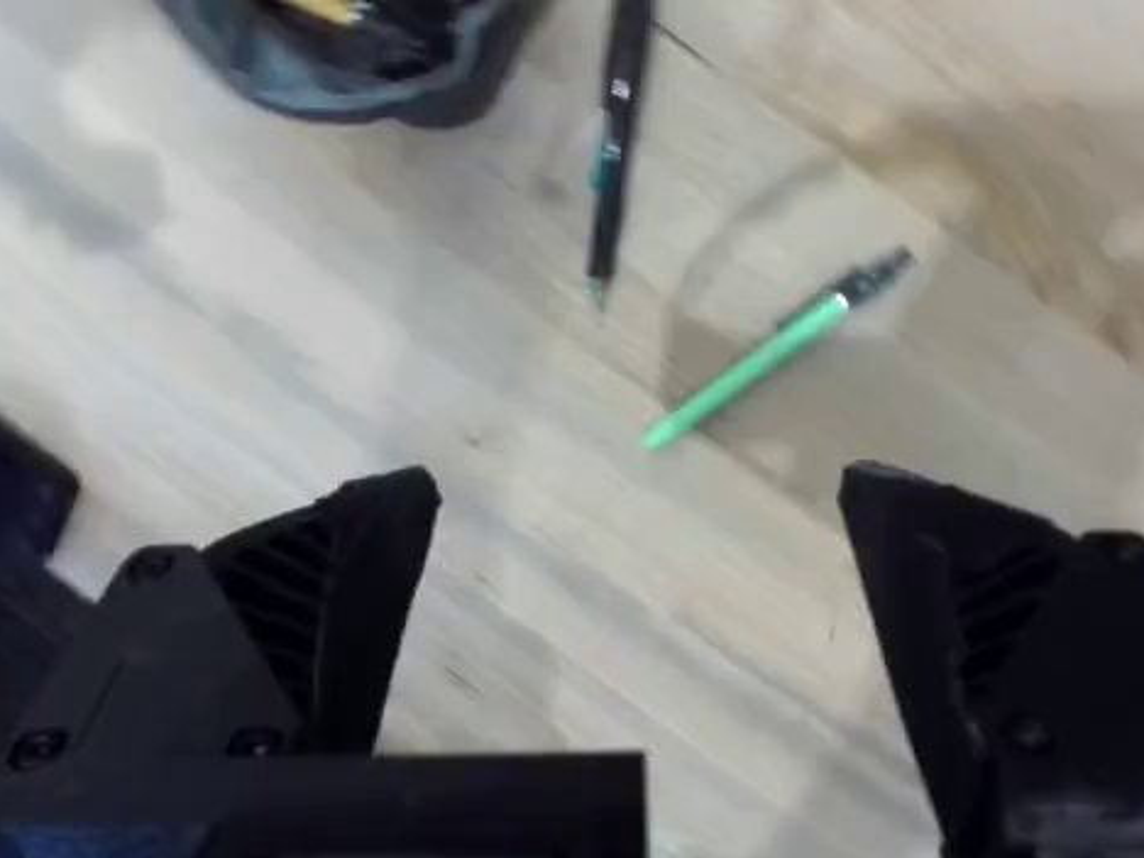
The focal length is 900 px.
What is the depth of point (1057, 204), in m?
0.360
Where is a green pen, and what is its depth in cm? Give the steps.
Position in the image: (861, 284)
Endpoints: (644, 442), (908, 252)
Span in pixels = sqrt((908 - 644)**2 + (442 - 252)**2) = 325 px
Physical span ~ 14.4 cm
Depth = focal length * physical span / span in pixels = 900 * 14.4 / 325 = 39.9 cm
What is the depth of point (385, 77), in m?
0.370
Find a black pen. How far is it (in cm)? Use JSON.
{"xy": [612, 196], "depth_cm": 39.4}
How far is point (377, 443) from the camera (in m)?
0.464
